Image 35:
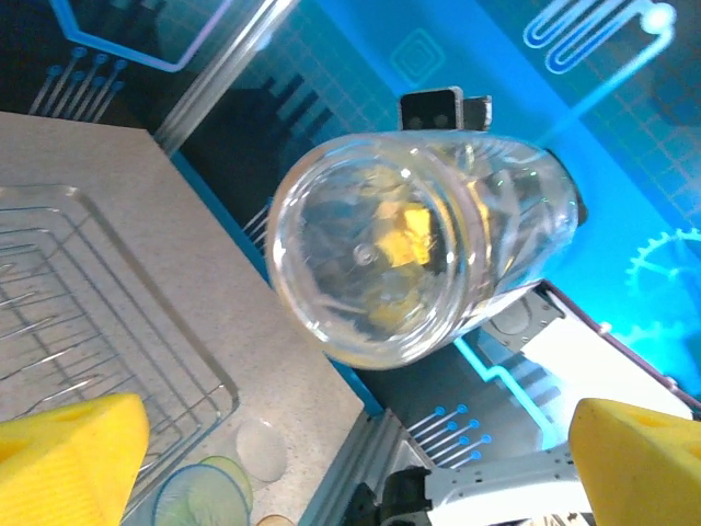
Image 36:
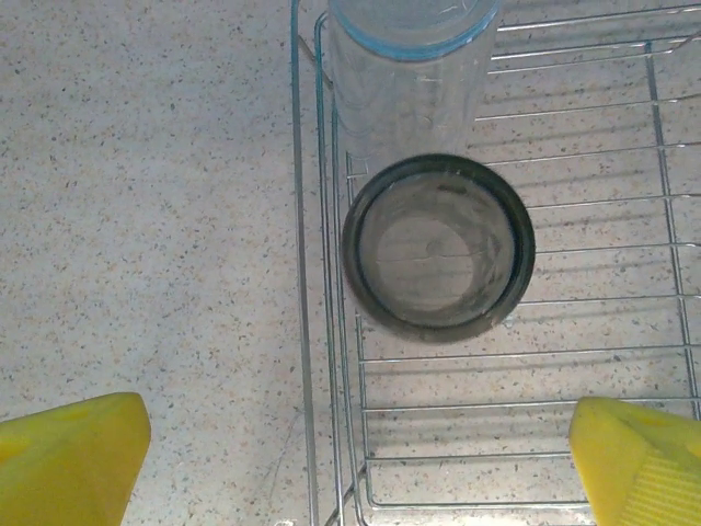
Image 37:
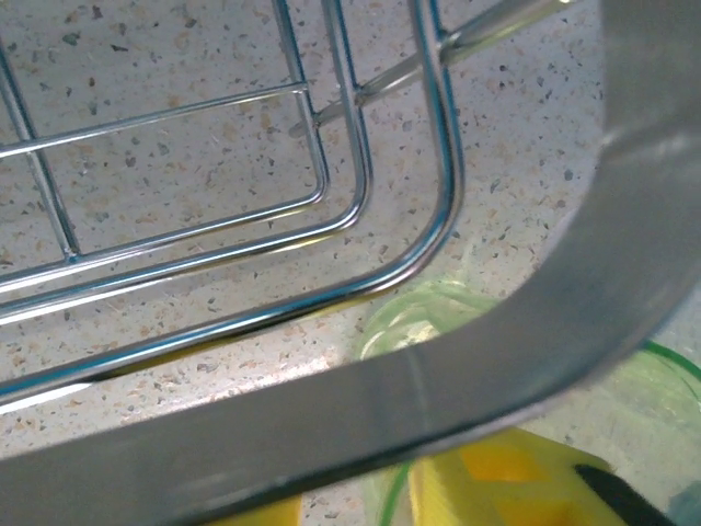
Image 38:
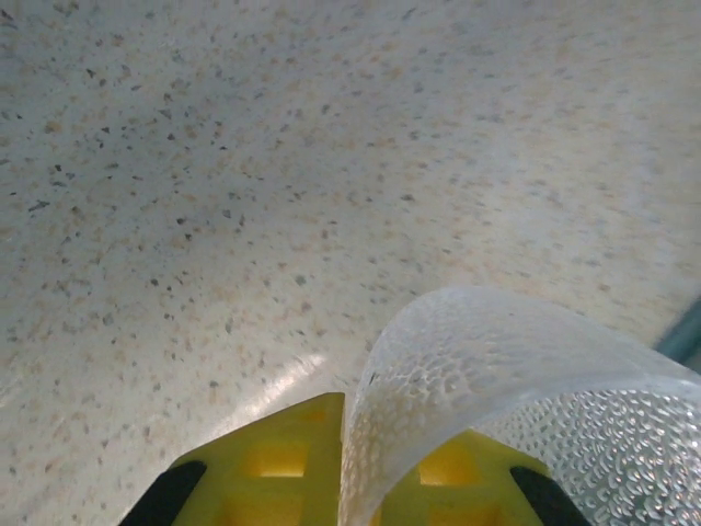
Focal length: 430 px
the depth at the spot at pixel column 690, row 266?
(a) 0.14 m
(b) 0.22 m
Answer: b
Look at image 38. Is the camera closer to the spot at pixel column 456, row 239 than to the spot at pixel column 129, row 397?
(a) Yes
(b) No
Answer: b
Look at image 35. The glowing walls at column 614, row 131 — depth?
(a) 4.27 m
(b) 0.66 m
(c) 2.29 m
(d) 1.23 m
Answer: b
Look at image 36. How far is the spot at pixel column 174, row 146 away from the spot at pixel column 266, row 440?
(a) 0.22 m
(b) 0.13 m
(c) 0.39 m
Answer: a
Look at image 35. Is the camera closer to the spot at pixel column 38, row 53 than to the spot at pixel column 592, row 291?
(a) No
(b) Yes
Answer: b
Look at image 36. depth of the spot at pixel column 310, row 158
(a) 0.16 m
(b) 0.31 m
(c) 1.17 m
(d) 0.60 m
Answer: b
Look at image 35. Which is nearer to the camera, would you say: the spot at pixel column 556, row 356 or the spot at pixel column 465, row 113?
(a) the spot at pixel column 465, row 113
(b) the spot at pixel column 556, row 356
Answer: a
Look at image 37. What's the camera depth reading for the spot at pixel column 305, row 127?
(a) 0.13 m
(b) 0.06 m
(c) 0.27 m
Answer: a
